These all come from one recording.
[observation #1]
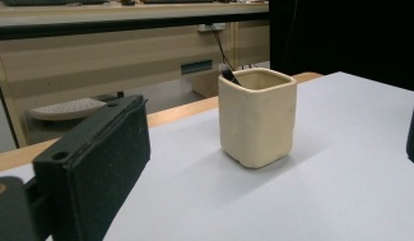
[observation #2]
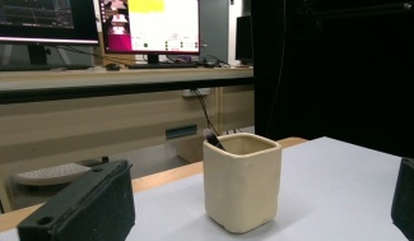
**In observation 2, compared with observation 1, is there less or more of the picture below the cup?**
Less

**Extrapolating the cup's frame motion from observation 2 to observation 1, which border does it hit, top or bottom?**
Top

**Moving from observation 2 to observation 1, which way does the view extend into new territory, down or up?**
Down

